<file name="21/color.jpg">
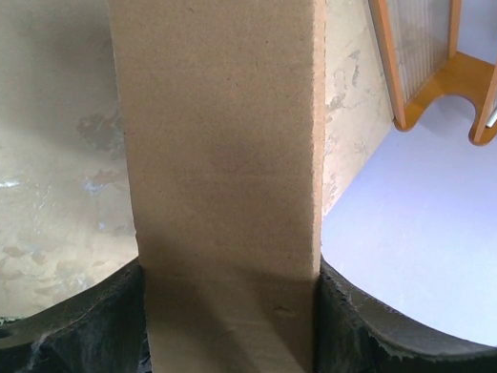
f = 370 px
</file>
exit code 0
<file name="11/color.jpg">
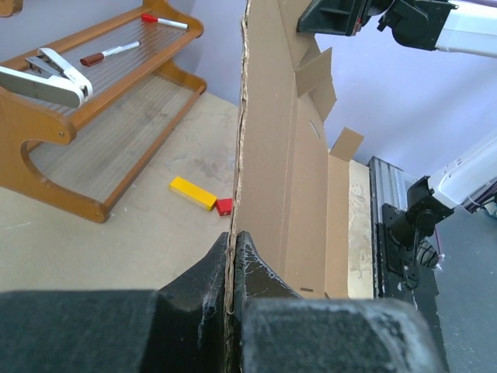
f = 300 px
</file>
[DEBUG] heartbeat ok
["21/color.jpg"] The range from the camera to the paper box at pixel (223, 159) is 11 cm.
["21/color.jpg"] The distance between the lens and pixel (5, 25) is 21 cm.
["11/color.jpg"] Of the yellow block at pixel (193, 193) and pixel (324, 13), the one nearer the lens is pixel (324, 13).
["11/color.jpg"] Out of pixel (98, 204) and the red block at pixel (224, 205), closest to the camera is pixel (98, 204).
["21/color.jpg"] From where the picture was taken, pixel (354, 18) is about 46 cm away.
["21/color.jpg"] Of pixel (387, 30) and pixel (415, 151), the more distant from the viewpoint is pixel (415, 151).
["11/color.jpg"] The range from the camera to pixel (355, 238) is 64 cm.
